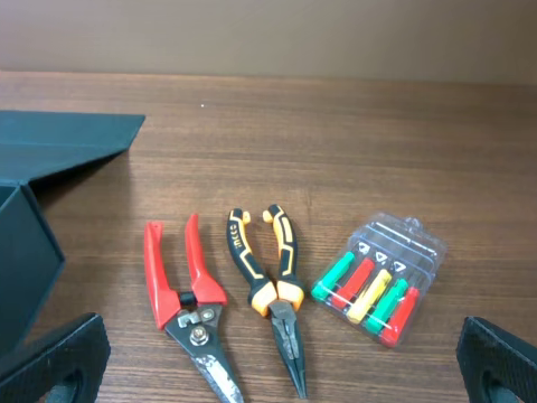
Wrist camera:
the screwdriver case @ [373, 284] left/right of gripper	Right.
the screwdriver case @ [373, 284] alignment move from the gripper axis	Right: 6.7 cm, down: 10.3 cm.
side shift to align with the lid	Left: 30.4 cm.
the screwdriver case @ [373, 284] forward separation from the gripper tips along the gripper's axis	15.5 cm.
